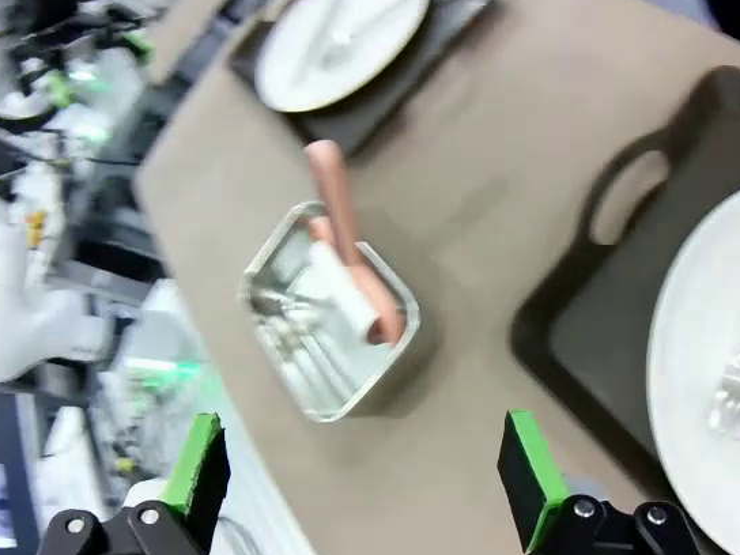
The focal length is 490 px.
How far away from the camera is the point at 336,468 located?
1.363 ft

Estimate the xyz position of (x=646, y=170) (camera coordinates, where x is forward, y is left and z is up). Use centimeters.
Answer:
(32.8, -20.9, 8.3)

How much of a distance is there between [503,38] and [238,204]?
377 mm

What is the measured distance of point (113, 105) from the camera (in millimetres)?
1662

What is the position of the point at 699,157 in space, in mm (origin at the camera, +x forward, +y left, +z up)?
(304, -246, 93)

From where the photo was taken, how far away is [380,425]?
0.404 metres

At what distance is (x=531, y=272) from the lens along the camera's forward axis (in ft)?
1.192

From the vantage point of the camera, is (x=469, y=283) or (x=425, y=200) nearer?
(x=469, y=283)

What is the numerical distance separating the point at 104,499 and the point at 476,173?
97.0 cm

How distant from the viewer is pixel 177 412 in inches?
32.39

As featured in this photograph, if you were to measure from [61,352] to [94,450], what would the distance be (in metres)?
0.406

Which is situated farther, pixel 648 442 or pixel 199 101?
pixel 199 101

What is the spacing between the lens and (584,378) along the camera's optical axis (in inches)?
12.43

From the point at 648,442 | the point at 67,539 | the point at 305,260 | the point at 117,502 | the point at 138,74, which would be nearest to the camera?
the point at 67,539

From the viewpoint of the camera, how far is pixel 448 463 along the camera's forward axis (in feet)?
1.174

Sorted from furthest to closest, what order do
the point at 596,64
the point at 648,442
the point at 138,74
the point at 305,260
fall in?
1. the point at 138,74
2. the point at 305,260
3. the point at 596,64
4. the point at 648,442

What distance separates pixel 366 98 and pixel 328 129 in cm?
5.6

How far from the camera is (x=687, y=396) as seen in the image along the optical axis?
258 mm

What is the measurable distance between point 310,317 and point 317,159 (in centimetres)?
20.7

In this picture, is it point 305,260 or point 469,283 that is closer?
point 469,283

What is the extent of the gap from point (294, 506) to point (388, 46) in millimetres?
482

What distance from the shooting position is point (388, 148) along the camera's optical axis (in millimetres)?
486

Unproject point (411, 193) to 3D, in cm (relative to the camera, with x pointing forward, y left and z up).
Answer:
(45.2, -3.8, 7.8)
